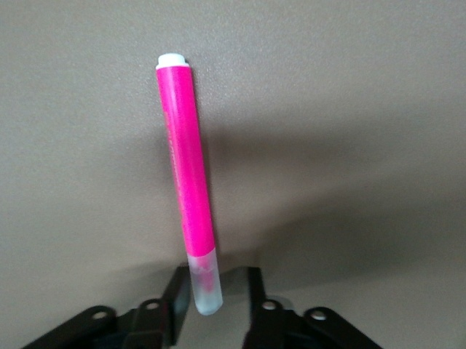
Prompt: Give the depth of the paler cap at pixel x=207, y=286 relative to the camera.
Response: 5.9 inches

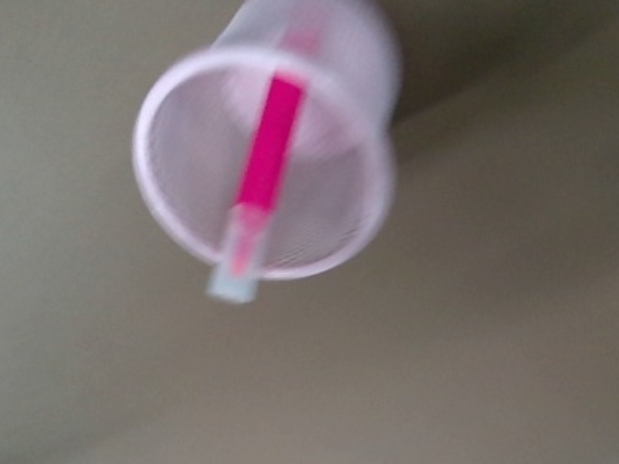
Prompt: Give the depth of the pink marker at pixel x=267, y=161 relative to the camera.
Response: 9.7 inches

